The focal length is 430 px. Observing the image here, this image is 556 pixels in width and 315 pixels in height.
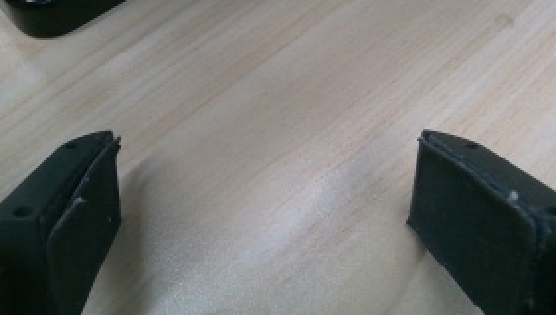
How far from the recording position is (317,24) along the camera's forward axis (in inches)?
5.38

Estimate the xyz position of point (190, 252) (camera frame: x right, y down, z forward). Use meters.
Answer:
(-0.021, 0.022, 0.101)

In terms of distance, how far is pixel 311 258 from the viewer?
104 millimetres

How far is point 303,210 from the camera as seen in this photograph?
0.357ft

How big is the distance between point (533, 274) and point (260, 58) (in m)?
0.087

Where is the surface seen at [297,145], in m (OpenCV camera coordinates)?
(0.005, -0.003, 0.117)

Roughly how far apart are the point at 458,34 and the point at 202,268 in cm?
10.7

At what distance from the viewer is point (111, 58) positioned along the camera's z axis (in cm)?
12.2

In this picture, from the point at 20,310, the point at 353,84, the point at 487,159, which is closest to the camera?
the point at 20,310

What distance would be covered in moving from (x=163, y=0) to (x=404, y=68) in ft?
0.258

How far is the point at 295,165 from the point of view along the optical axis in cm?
11.4

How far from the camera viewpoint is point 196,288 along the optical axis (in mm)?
98

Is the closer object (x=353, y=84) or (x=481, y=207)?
(x=481, y=207)

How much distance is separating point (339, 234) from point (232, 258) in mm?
26

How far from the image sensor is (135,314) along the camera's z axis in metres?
0.094

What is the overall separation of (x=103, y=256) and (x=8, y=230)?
0.025 meters

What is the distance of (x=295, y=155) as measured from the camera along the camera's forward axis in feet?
0.378

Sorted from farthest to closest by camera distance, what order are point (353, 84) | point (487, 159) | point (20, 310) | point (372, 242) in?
1. point (353, 84)
2. point (372, 242)
3. point (487, 159)
4. point (20, 310)

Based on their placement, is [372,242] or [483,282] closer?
[483,282]

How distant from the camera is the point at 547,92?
13.5 cm

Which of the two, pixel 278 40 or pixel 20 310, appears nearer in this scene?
pixel 20 310

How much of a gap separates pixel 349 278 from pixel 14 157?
8.9 centimetres

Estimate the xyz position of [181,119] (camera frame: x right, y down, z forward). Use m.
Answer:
(-0.027, -0.010, 0.116)
